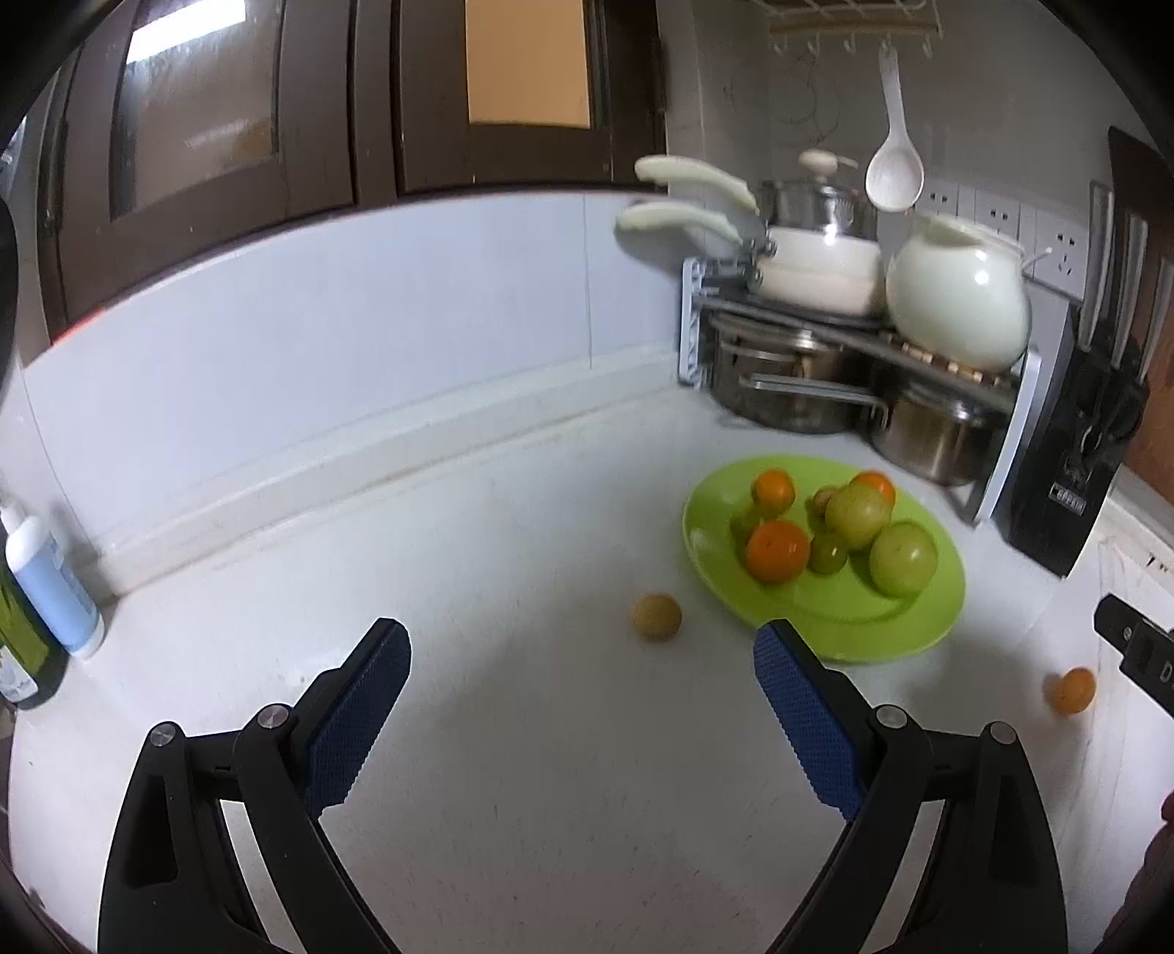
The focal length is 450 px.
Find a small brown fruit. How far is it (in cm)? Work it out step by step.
Position in the image: (654, 616)
Opposite edges: (630, 617), (682, 617)
Size in the image = 682 - 630 = 52 px
Real size ≈ 2.9 cm
Distance = focal length * real size / size in the image = 450 * 2.9 / 52 = 25.1 cm
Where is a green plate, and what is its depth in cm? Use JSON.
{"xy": [842, 616], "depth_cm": 24.0}
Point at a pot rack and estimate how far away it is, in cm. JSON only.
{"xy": [861, 339], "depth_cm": 33.9}
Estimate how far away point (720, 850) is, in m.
0.144
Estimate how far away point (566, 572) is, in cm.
30.0
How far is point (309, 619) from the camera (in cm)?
26.2
